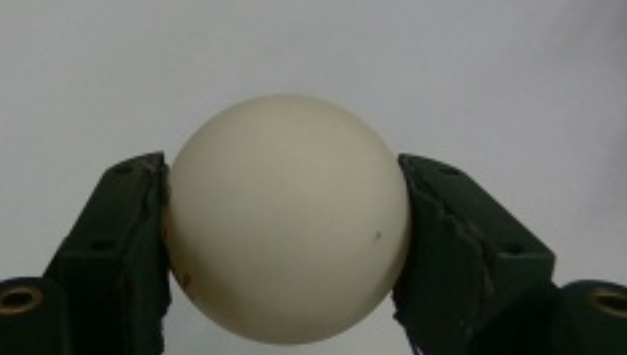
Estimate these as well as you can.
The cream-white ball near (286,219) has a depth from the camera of 2.9 in.
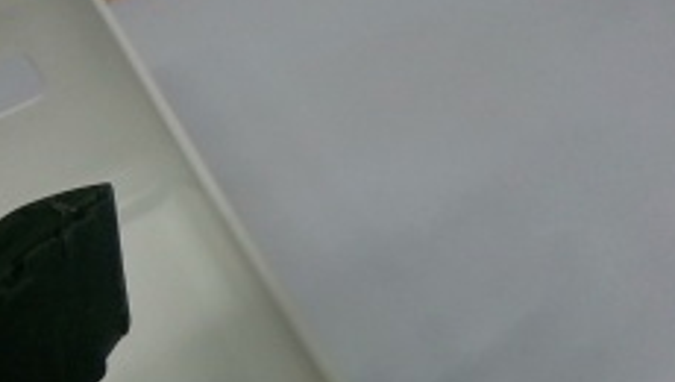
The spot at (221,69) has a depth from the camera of 12.3 in.
